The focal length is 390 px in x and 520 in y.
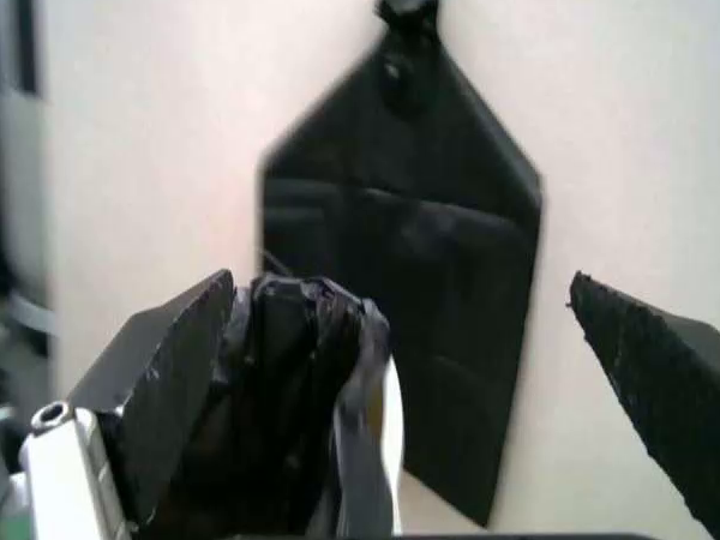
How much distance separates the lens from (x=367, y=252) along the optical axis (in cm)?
41.1

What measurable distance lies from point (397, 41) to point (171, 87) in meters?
0.33

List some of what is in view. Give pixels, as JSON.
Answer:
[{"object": "bag", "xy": [297, 403]}]

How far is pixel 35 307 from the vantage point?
944 mm

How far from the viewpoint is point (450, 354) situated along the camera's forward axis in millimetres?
384

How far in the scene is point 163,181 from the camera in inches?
21.53

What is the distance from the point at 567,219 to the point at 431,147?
0.462 feet

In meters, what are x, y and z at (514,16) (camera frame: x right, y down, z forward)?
(0.147, -0.182, 0.373)

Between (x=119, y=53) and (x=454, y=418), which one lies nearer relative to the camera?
(x=454, y=418)

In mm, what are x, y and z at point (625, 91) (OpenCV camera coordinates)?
(238, -120, 348)

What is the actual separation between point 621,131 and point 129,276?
644 mm

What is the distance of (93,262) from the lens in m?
0.61

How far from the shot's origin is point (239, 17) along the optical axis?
47.8 centimetres

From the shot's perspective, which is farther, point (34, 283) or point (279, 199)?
point (34, 283)

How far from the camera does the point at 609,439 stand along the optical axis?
380mm

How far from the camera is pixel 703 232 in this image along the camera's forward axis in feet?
1.11

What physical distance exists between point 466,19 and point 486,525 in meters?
0.38

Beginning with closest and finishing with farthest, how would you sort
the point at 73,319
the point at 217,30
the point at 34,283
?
the point at 217,30 < the point at 73,319 < the point at 34,283
